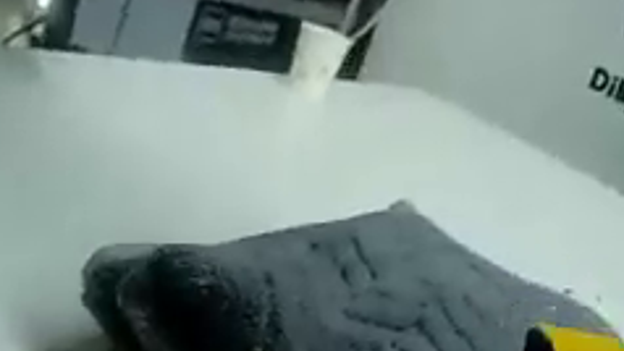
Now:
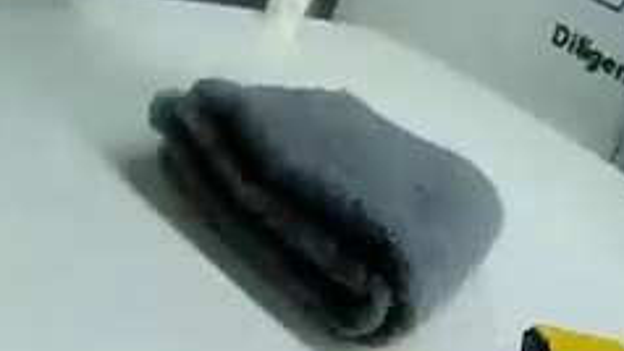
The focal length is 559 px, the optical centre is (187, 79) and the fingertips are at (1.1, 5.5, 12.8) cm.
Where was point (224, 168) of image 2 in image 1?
out of view
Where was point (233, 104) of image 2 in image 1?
[208, 295]
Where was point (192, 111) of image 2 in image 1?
[144, 304]
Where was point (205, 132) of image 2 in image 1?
[164, 349]
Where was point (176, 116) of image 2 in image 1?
[119, 309]
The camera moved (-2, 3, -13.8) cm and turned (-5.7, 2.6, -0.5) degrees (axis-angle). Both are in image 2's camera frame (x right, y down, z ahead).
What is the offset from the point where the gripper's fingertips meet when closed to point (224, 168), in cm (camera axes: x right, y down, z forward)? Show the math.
Match in image 1: out of view, so can't triangulate
Depth: about 27.8 cm
Right of the camera = (x - centre x) * depth / focal length = (224 - 187) * 27.8 / 559 = 1.8 cm
Down from the camera = (y - centre y) * depth / focal length = (168 - 79) * 27.8 / 559 = 4.4 cm
From the fingertips = (right, down, depth) - fingertips = (1.8, 4.4, 27.8) - (1.1, 5.5, 12.8) = (0.7, -1.1, 15.0) cm
Is that point where the fingertips would close? no
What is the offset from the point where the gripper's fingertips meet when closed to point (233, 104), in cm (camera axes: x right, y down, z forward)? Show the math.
Match in image 1: (208, 295)
Lens distortion: small
Corrected for the turn = (208, 295) rotated by (5.7, -2.6, 0.5) degrees = (181, 233)
Shift in y = 233 - 104 = 129 px
Pixels from centre = 233 - 79 = 154 px
Depth = (focal length * move down - pixels from centre * move ahead) / shift = (559 * 3 - 154 * (-13.8)) / 129 = (1677 - (-2125.2)) / 129 = 3802.2 / 129 = 29.5 cm
Right of the camera = (x - centre x) * depth / focal length = (233 - 187) * 29.5 / 559 = 2.4 cm
Down from the camera = (y - centre y) * depth / focal length = (104 - 79) * 29.5 / 559 = 1.3 cm
From the fingertips = (right, down, depth) - fingertips = (2.4, 1.3, 29.5) - (1.1, 5.5, 12.8) = (1.3, -4.2, 16.7) cm
Is that point where the fingertips would close? no
